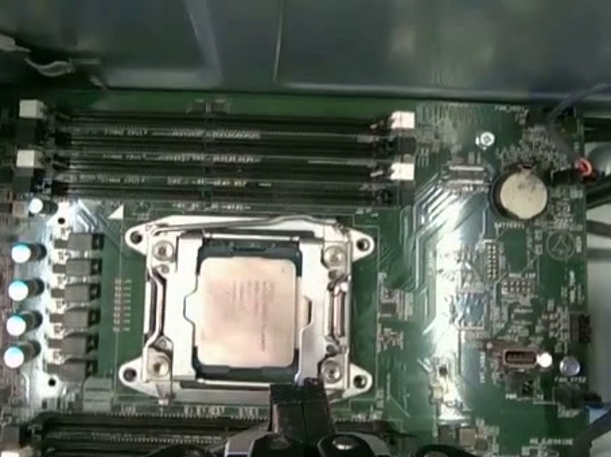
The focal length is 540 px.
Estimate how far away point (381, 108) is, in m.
0.225
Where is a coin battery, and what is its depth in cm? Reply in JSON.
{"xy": [521, 194], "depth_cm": 22.1}
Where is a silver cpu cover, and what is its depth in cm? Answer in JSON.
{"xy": [329, 304], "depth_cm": 21.5}
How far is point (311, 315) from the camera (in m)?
0.214
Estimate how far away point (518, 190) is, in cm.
22.1
